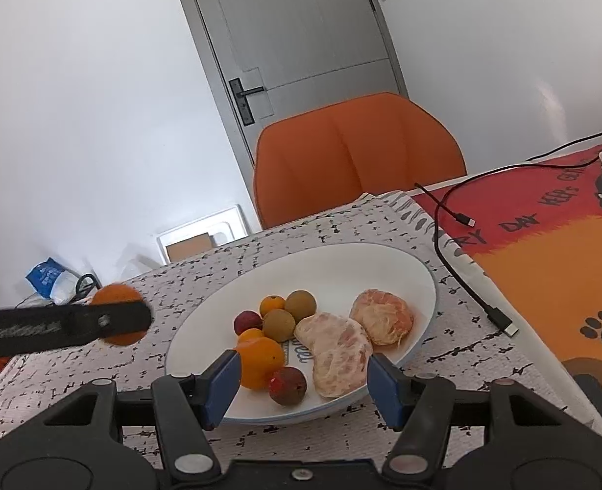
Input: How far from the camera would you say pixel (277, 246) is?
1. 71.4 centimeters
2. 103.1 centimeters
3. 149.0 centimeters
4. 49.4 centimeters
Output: 4. 49.4 centimeters
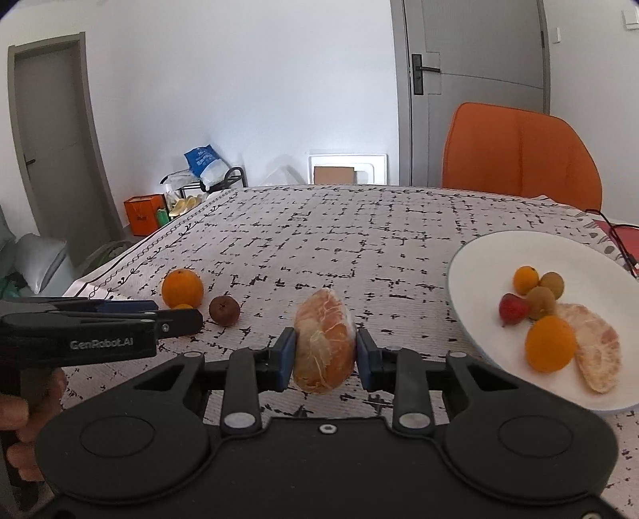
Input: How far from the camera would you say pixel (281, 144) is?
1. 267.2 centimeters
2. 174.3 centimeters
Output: 2. 174.3 centimeters
